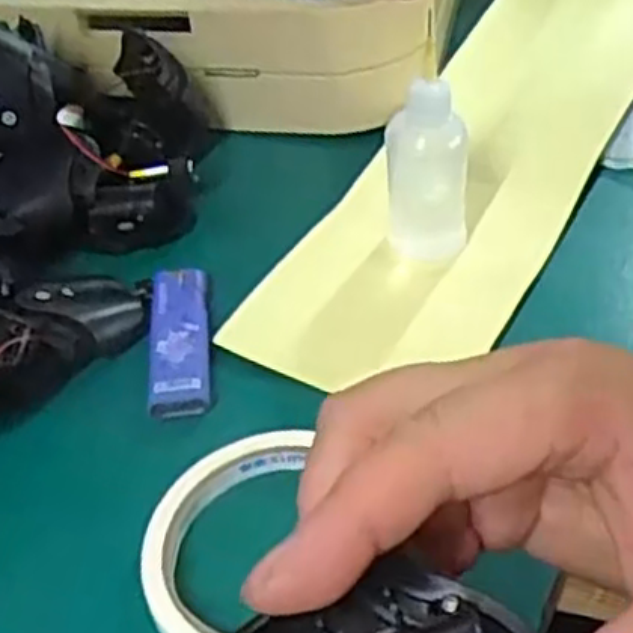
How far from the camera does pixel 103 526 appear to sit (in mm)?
358

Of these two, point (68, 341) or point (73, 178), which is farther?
point (73, 178)

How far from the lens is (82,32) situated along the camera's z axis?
0.522m

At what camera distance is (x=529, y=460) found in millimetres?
196

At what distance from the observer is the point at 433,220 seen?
0.445m

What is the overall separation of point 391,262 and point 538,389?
253 mm

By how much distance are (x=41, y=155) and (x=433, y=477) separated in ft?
1.055

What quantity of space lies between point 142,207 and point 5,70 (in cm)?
8.6

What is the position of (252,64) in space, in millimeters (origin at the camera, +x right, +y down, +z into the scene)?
(-34, -133, 510)

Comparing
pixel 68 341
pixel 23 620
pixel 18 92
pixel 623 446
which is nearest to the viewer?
pixel 623 446

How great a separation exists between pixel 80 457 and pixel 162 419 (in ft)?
0.110

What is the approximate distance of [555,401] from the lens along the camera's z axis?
0.198 metres

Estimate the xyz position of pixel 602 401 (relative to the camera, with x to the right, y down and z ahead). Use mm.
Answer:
(59, 18, 201)

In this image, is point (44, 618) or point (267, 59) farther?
point (267, 59)

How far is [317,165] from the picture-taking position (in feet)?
1.736

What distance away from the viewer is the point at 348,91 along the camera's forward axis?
1.682 ft

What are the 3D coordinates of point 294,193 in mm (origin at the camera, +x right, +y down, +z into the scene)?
(-12, -66, 524)

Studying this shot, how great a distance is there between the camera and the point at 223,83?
20.44 inches

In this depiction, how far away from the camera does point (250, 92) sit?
0.520 meters

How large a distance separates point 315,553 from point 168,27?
0.387m

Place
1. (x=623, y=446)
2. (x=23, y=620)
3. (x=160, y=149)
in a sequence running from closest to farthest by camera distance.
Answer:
(x=623, y=446), (x=23, y=620), (x=160, y=149)

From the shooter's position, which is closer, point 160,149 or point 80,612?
point 80,612
